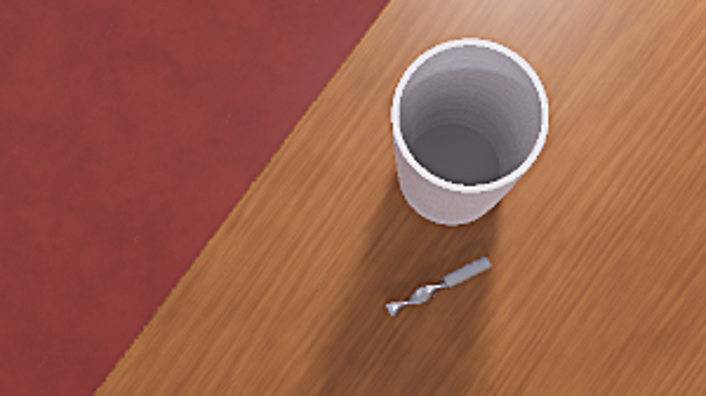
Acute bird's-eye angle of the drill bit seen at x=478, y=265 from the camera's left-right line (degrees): 26
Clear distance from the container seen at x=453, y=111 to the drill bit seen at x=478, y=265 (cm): 2.8
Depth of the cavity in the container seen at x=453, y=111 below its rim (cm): 16.4
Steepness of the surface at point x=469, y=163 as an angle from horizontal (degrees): 0
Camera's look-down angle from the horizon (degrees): 79
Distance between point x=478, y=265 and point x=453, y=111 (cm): 11.6
